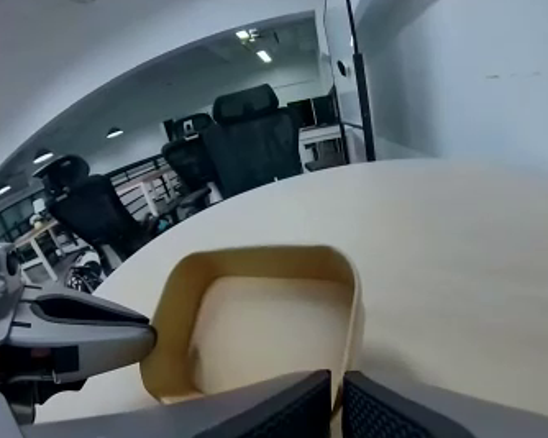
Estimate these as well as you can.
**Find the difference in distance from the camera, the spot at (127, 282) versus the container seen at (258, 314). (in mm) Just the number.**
266

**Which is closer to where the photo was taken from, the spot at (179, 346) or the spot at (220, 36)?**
spot at (179, 346)

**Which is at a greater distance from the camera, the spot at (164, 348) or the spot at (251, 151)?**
spot at (251, 151)

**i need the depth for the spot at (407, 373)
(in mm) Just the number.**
141

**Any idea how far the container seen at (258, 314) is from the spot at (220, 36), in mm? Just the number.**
3454

